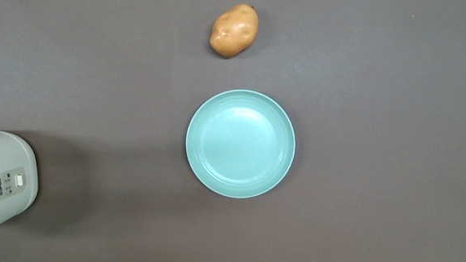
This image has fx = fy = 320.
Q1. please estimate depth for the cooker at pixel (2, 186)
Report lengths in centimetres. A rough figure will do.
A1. 49 centimetres

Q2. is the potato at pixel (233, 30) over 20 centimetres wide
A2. Nope

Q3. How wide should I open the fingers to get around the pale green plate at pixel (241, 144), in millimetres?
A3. 199 millimetres

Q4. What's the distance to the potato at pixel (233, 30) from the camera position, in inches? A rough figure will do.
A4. 20 inches

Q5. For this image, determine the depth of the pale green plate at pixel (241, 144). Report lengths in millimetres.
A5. 583 millimetres

